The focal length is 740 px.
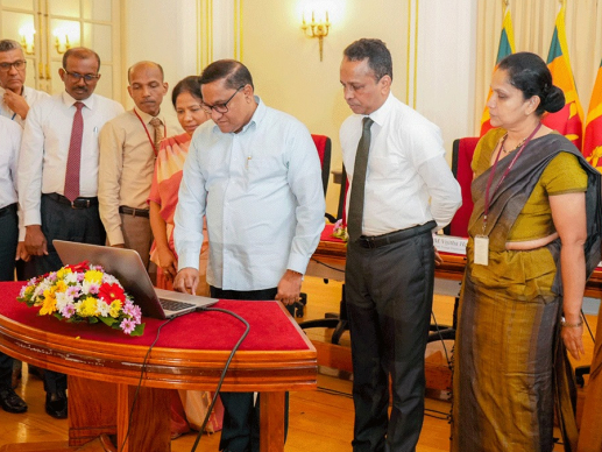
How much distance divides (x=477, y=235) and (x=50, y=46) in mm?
5085

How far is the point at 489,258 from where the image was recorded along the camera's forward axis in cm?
227

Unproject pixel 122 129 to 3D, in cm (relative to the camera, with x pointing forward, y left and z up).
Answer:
(322, 77, 42)

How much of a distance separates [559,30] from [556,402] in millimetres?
3655

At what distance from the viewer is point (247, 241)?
8.09 feet

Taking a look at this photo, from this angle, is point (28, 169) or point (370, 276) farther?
point (28, 169)

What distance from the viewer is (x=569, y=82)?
5156mm

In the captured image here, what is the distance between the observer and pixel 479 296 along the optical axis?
2.32m

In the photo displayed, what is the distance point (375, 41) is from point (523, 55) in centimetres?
48

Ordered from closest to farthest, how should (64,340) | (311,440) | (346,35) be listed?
(64,340) → (311,440) → (346,35)

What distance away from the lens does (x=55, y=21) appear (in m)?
6.36

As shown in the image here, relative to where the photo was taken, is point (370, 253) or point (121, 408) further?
point (370, 253)

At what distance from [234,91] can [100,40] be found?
16.1 feet

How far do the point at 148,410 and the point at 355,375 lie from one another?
0.79 metres

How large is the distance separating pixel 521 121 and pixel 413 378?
92cm

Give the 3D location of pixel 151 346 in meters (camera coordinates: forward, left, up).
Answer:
(1.80, 0.36, -0.29)

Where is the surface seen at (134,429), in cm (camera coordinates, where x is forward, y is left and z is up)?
(210, 47, -57)

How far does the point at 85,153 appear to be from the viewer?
3304 mm

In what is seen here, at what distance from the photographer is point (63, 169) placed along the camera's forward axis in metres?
3.29

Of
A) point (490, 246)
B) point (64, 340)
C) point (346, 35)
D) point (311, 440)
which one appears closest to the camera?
point (64, 340)

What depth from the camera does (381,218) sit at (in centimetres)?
245

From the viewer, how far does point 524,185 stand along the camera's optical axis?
84.9 inches

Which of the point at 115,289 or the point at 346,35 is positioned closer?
the point at 115,289
